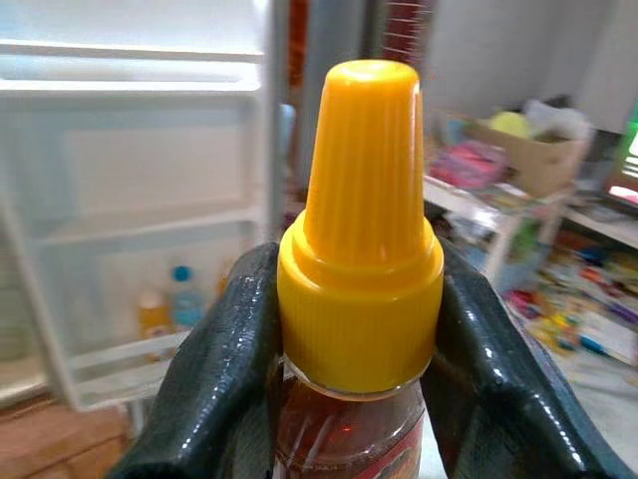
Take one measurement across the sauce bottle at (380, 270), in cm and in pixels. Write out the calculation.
True size ≈ 2.8 cm
Edges: (277, 267), (443, 273)
Size in the image = sqrt((443 - 277)^2 + (273 - 267)^2) = 166 px
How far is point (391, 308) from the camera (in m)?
0.063
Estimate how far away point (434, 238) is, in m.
0.068
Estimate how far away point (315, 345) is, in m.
0.068
